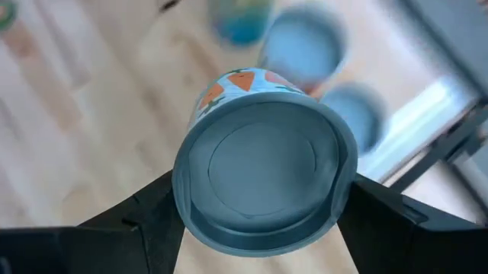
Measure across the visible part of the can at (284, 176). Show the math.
True size ≈ 6.1 cm
Endpoints: (184, 138), (347, 200)
Size in the image = sqrt((347 - 184)^2 + (200 - 138)^2) = 174 px
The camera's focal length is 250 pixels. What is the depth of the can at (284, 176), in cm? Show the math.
Distance = focal length * true size / size in the image = 250 * 6.1 / 174 = 8.8 cm
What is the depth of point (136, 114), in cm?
40.5
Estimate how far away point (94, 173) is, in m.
0.39
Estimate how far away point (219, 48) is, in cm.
43.4
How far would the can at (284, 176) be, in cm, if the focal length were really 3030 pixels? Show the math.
Distance = focal length * true size / size in the image = 3030 * 6.1 / 174 = 106.2 cm
